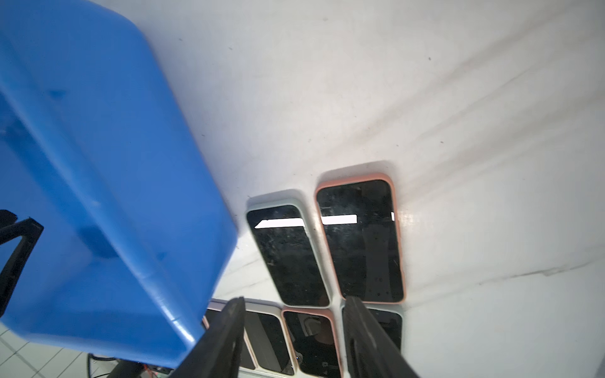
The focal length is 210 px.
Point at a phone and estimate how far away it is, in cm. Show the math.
Pixel: (356, 202)
Edge pixels: (328, 248), (399, 236)
Size in pixels = √((399 − 328)² + (248 − 236)²) = 72 px
Physical size ≈ 7.3 cm
Distance from the camera = focal length × physical size ÷ size in pixels = 210 × 7.3 ÷ 72 = 21.3 cm
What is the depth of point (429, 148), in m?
0.17
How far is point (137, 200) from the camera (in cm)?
14.6
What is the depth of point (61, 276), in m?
0.35
